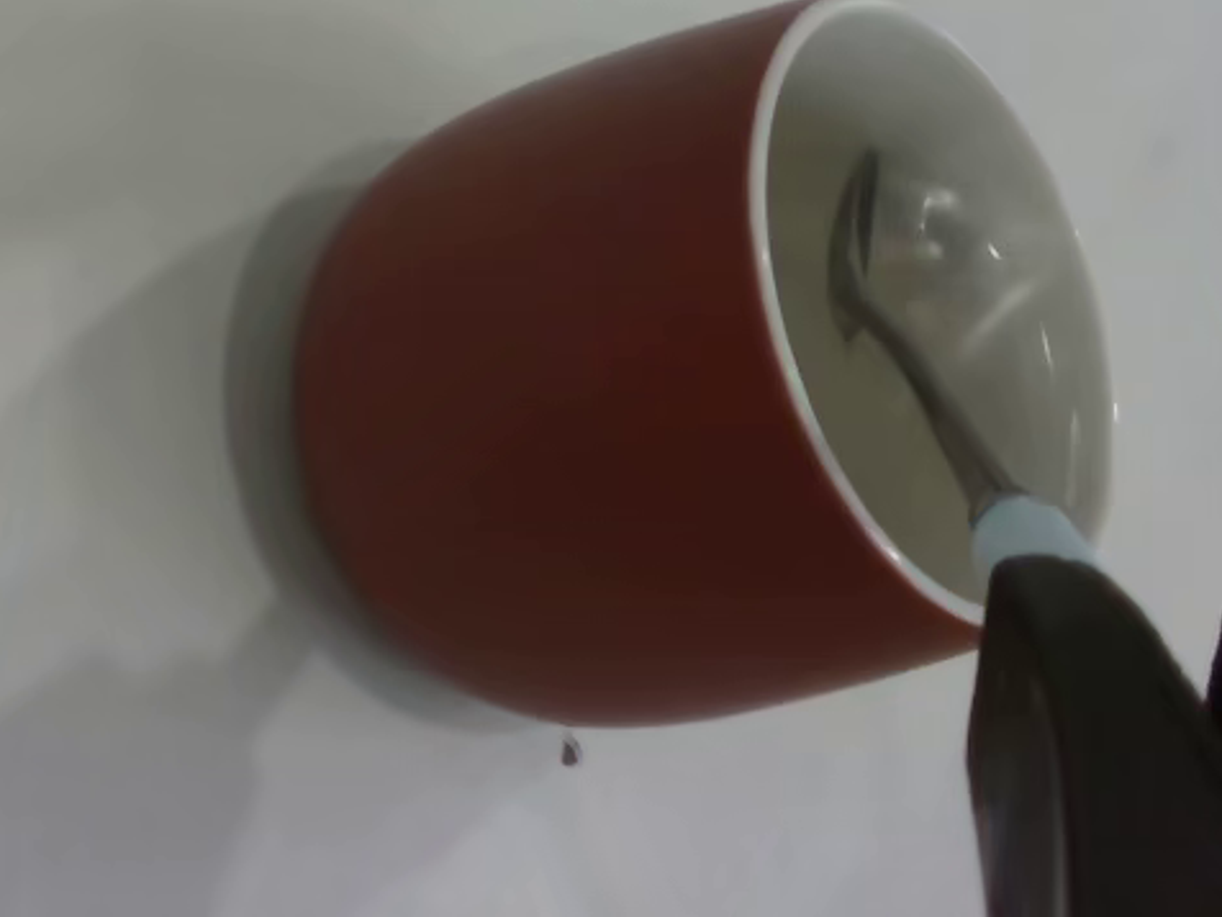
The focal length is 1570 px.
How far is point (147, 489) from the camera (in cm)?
21.0
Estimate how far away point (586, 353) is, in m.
0.178
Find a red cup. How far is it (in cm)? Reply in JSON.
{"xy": [578, 491], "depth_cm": 18.2}
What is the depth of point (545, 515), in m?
0.186
